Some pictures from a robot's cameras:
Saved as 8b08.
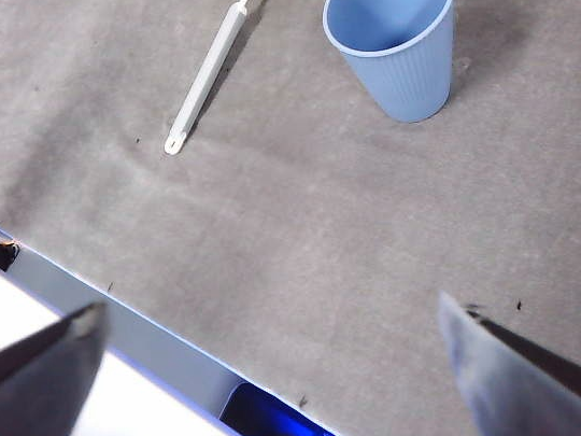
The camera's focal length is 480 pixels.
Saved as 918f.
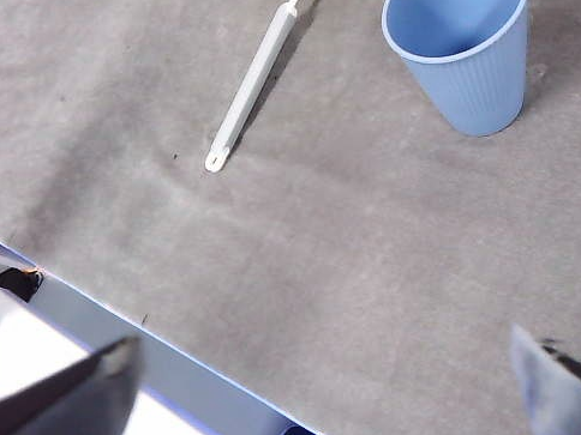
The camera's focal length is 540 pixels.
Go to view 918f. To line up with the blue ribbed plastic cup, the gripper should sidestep right.
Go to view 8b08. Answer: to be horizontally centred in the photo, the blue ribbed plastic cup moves left.
